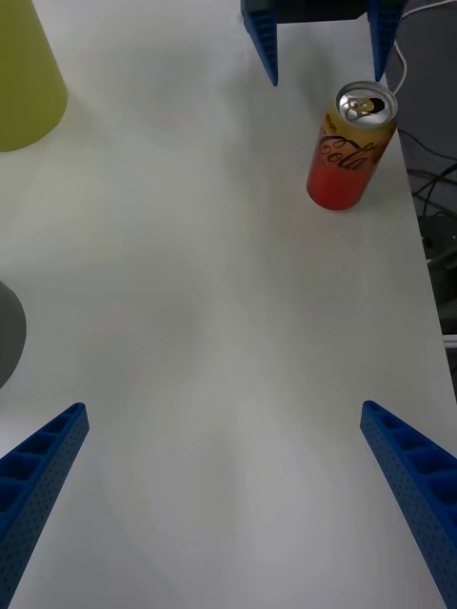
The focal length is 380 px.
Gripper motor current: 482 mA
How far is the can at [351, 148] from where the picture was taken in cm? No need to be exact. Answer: 32 cm
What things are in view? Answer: A red and gold cola can, a yellow-green object, a grey object, blue gripper fingers, a white table and some cables are in view.
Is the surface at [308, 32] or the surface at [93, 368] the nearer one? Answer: the surface at [93, 368]
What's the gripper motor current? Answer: 482 mA
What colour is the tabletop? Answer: The tabletop is white.
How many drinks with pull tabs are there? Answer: Just one.
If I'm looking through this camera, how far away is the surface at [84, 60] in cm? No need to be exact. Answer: 51 cm
